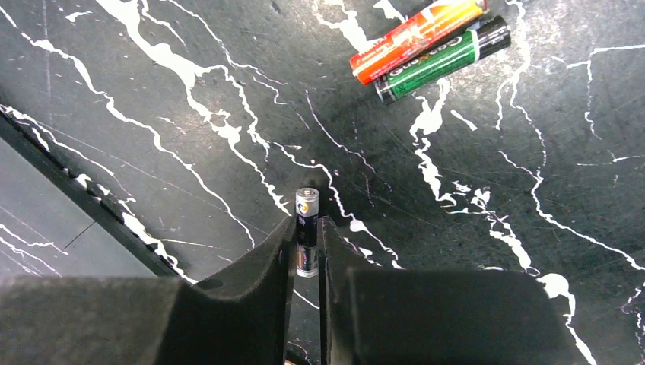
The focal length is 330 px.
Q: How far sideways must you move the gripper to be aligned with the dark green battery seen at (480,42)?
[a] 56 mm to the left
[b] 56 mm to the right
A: b
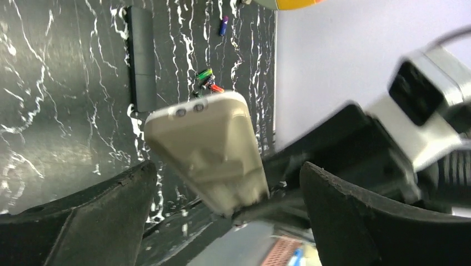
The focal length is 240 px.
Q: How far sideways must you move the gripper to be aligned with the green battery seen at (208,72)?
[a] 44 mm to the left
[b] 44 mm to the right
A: a
